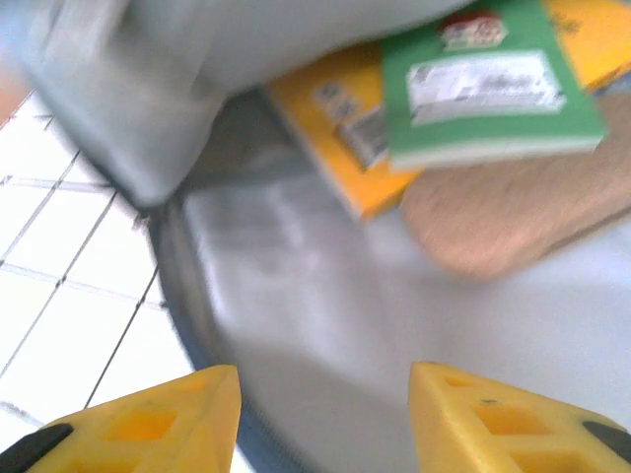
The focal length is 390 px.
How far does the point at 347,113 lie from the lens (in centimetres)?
20.9

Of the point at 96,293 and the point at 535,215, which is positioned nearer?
the point at 535,215

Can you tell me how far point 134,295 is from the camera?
1.003 feet

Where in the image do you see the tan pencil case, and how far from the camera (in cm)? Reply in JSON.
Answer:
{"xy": [513, 212], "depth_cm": 16.2}

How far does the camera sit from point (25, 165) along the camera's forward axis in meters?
0.472

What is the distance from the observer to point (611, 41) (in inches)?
7.80

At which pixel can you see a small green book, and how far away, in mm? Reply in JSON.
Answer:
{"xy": [488, 84], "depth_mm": 186}

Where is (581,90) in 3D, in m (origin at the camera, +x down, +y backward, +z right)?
(-0.068, -0.173, 0.119)

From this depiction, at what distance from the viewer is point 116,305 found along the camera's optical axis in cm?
30.6

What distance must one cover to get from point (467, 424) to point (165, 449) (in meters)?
0.047

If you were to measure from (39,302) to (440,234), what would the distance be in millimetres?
345

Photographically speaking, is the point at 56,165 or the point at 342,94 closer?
the point at 342,94

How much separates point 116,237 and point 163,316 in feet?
0.353

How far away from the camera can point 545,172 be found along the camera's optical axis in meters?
0.165

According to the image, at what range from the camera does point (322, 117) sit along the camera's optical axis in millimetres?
214

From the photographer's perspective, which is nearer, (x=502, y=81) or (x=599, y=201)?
(x=599, y=201)

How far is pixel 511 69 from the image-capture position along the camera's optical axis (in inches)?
7.38

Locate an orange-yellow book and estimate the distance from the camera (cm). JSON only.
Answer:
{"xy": [330, 123], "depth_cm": 21.0}

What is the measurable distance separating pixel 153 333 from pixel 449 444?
0.259 m

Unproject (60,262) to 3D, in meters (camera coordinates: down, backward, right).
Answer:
(0.020, -0.355, -0.234)
